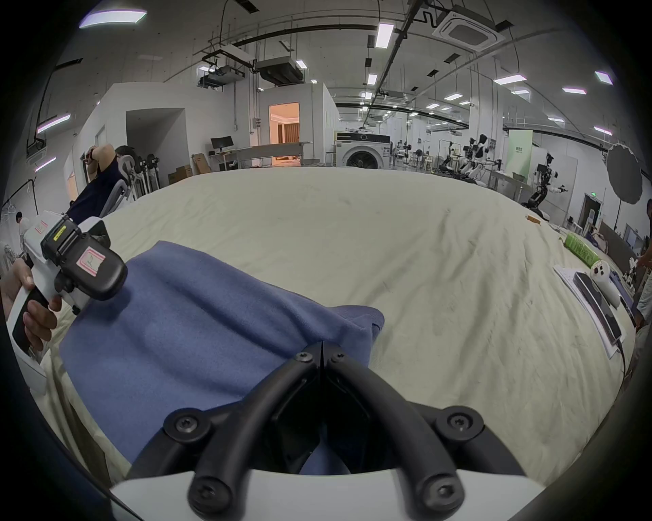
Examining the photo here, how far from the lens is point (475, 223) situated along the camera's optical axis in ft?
1.02

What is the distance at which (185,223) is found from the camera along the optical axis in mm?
316

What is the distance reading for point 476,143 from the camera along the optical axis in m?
3.67

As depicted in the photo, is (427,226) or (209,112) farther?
(209,112)

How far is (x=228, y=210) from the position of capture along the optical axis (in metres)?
0.36

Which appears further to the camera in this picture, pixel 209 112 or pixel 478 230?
pixel 209 112

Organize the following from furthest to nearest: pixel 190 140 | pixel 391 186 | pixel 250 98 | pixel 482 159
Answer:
pixel 250 98, pixel 190 140, pixel 482 159, pixel 391 186

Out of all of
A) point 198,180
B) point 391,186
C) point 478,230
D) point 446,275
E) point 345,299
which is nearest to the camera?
point 345,299

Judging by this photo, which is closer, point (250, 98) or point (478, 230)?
point (478, 230)

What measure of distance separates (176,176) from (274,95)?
433.2 centimetres

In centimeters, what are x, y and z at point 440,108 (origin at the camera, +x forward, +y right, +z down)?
(532.9, 469.3, -627.2)

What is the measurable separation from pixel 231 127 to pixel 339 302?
24.426 ft

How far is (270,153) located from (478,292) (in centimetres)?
210.8

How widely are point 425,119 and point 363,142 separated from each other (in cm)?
724.6

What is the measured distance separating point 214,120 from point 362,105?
19.039 feet

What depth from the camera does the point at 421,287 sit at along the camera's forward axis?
18.4 cm

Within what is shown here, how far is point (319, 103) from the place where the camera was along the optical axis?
5.09 meters

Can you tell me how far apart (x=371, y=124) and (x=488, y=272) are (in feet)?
28.84

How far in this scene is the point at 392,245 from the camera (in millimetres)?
243

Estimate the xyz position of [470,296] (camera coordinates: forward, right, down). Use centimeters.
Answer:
(16.8, 15.4, 3.8)

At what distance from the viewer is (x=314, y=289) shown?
7.18 inches

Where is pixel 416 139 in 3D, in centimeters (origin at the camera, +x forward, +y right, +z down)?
(649.0, 380.3, -510.4)

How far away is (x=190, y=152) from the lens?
3.86m
